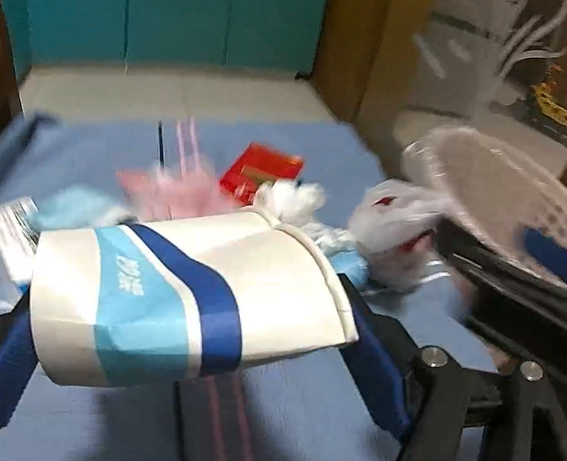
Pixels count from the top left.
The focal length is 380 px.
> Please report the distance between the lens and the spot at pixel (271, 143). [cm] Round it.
around 40cm
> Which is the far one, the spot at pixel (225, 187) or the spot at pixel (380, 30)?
the spot at pixel (380, 30)
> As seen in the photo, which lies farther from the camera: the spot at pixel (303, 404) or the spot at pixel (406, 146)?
the spot at pixel (406, 146)
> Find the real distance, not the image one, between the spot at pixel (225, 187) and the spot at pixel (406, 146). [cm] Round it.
around 95cm
